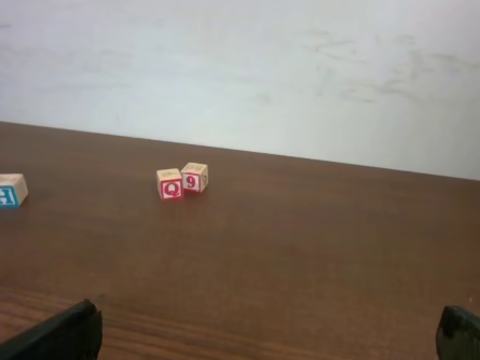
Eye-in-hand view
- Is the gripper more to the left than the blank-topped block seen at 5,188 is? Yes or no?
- No.
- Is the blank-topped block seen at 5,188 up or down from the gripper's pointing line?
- Down.
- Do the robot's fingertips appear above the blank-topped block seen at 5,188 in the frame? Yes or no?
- No.
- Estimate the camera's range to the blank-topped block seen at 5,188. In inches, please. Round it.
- 16 inches.
